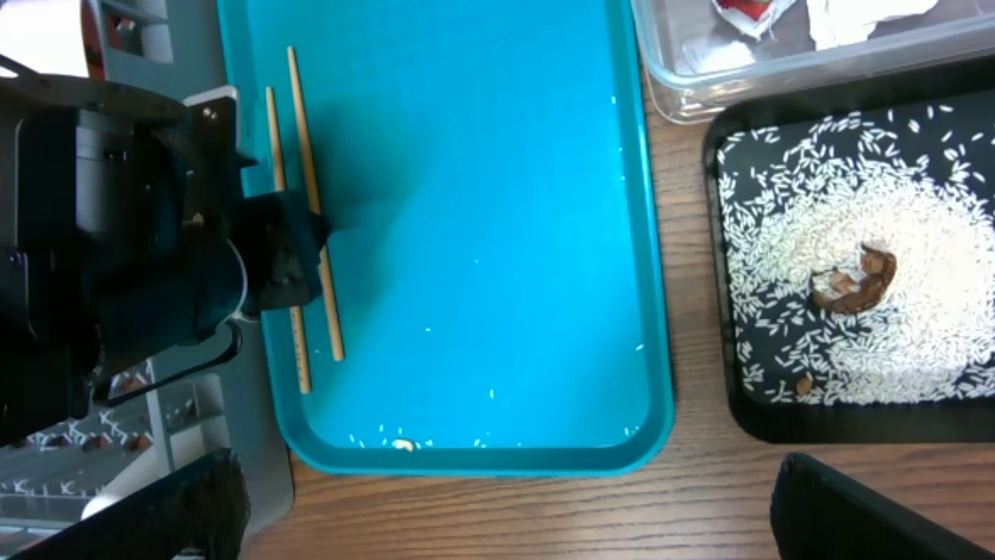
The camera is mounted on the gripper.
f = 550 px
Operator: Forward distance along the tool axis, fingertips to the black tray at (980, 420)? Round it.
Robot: 7 in
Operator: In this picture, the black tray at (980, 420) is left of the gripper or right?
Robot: Right
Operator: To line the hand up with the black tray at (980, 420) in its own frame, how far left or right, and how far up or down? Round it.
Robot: Right: 10 in, down: 5 in
